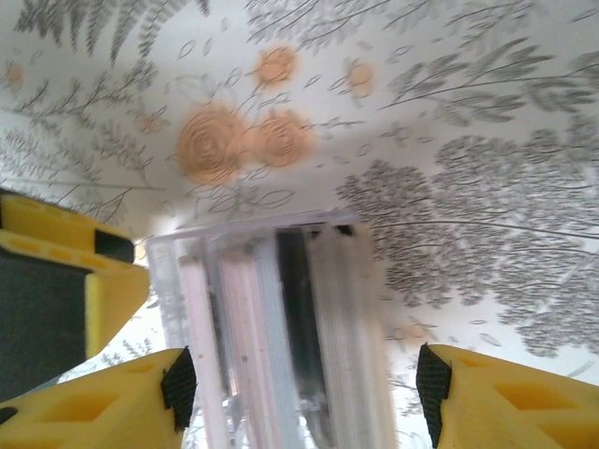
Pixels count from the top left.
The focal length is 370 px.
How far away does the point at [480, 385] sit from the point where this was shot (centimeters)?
6.8 cm
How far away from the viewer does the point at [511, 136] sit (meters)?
0.165 m
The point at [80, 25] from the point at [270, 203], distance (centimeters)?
16.7 cm
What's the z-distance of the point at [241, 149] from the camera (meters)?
0.200 m
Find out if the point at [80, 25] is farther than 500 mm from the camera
no
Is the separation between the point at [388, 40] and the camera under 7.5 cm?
no
